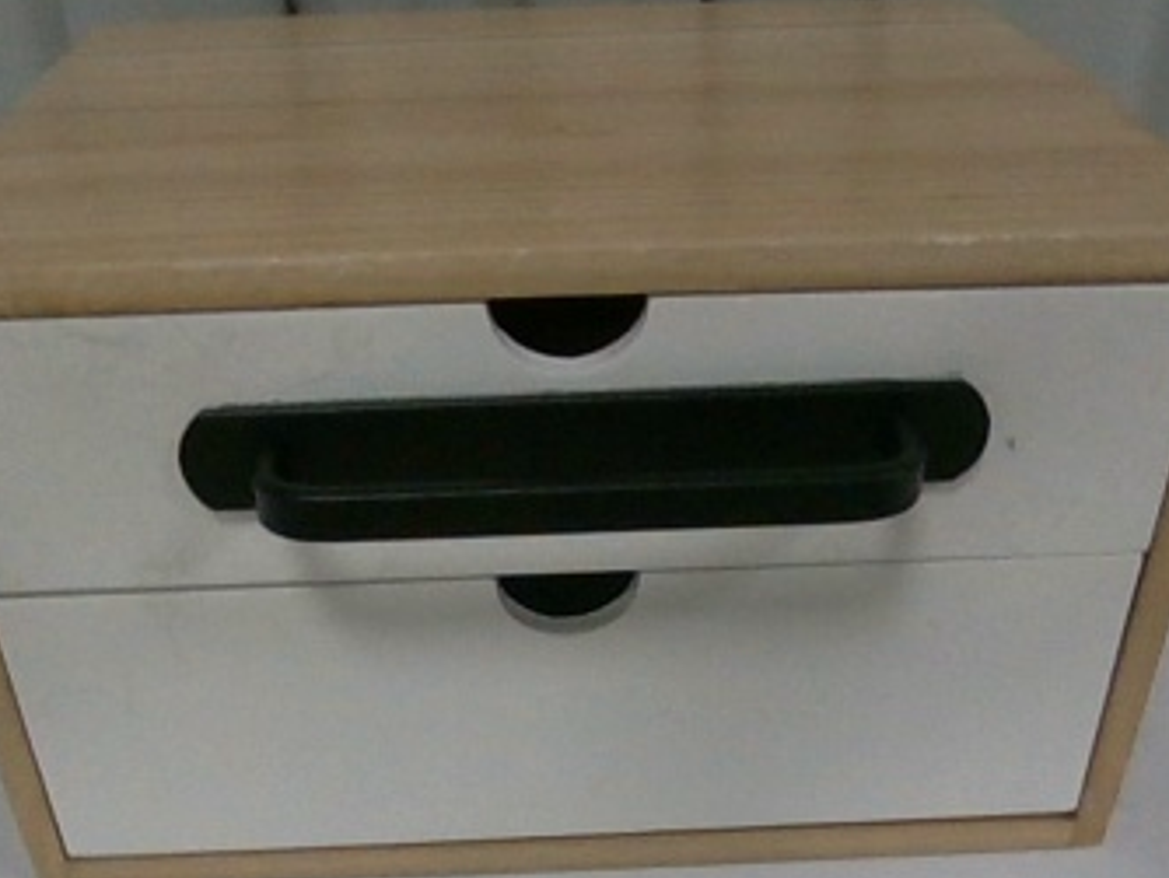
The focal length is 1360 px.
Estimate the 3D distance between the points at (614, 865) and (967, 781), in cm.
11.4
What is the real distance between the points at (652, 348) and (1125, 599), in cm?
15.8
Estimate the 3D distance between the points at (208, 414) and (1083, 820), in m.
0.30
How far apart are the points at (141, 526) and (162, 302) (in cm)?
6.6
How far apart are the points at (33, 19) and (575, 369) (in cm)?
37.8
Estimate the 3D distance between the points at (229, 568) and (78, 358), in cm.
6.7
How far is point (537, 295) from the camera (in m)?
0.33
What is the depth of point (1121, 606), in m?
0.38
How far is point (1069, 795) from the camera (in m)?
0.42
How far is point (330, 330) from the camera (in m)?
0.33
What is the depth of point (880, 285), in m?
0.33
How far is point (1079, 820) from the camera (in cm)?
43.4
